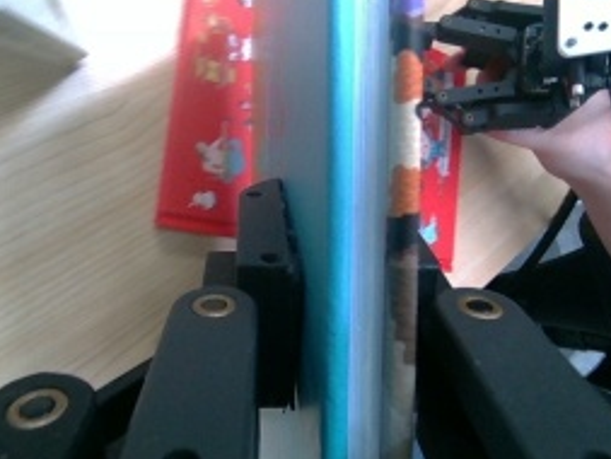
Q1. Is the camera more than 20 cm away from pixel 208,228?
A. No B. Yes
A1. B. Yes

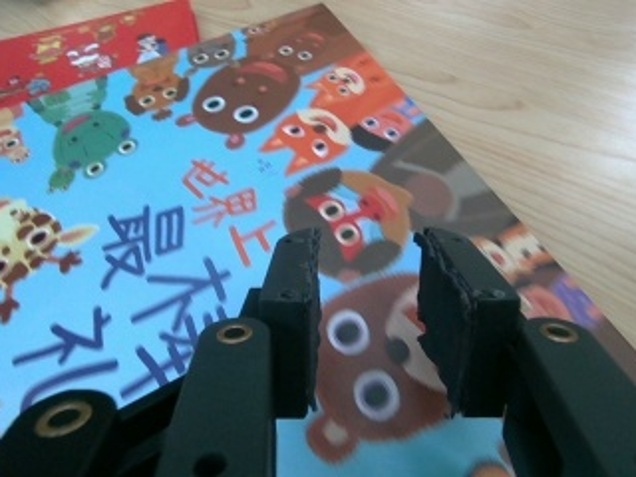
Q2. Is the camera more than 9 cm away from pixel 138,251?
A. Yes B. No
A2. A. Yes

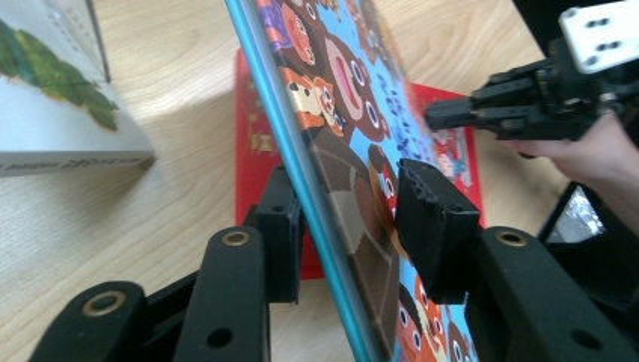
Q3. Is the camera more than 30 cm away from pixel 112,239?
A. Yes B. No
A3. B. No

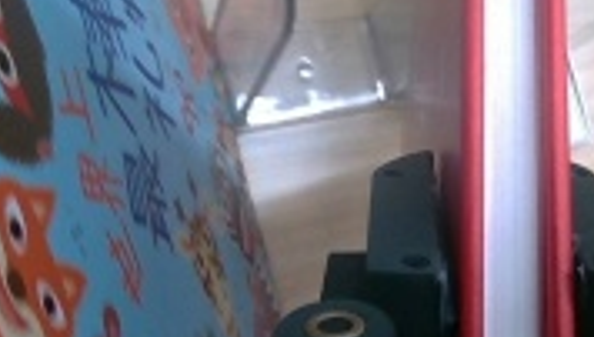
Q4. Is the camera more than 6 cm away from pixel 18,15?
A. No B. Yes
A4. B. Yes

